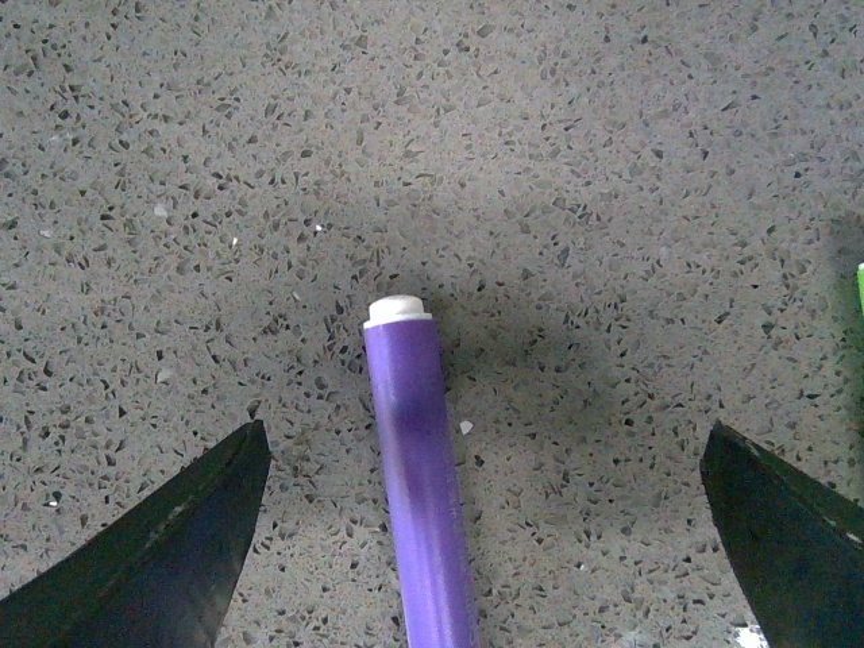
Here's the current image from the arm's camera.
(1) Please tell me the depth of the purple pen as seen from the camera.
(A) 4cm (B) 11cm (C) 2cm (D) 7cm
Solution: (B) 11cm
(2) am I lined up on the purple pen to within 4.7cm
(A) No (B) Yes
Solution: (B) Yes
